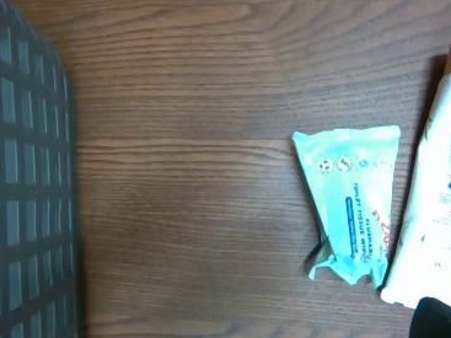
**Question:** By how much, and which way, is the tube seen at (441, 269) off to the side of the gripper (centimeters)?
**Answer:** 19.2 centimeters to the right, more or less.

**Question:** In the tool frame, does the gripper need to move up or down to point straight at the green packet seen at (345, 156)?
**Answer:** It's down in the gripper's frame.

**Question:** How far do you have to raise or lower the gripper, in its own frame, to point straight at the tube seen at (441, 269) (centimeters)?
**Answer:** Go 12.6 centimeters down.

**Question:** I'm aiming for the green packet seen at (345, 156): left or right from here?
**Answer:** Right for the green packet seen at (345, 156).

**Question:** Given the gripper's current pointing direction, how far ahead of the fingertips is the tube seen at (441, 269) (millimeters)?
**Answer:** The tube seen at (441, 269) is 173 millimeters ahead.

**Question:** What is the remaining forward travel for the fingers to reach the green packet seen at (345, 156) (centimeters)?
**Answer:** I'd say 22.0 centimeters.

